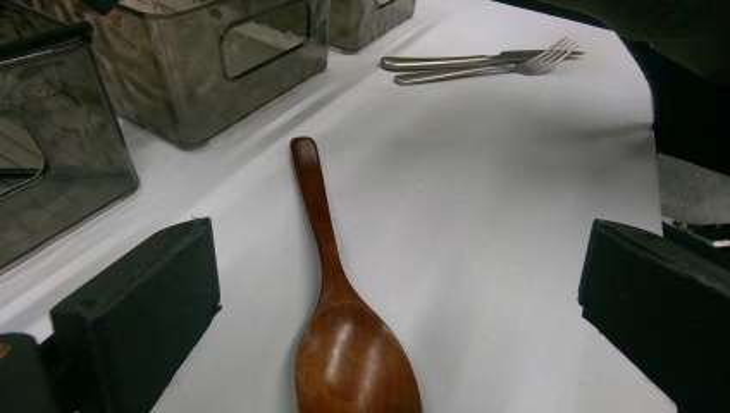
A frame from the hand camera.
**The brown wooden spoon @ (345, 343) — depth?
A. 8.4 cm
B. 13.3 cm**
B

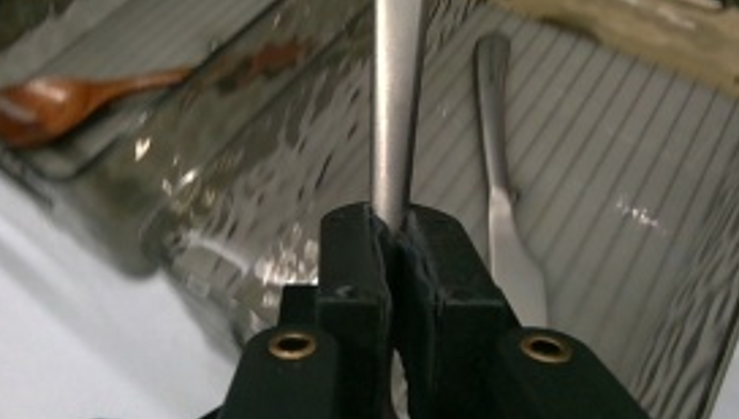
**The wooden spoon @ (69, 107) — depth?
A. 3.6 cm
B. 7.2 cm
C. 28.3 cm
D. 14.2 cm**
C

